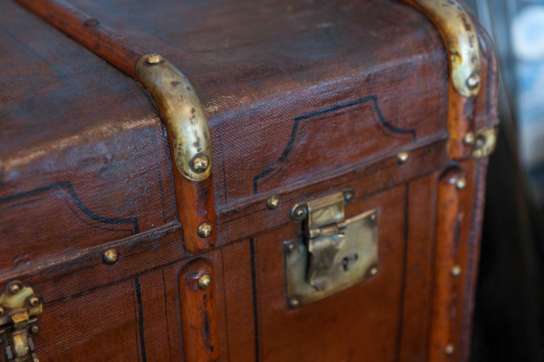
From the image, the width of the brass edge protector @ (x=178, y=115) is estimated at 26 millimetres.
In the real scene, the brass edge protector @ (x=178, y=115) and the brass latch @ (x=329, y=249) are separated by 165 millimetres, point to point.
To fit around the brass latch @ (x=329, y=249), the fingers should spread 74 millimetres.
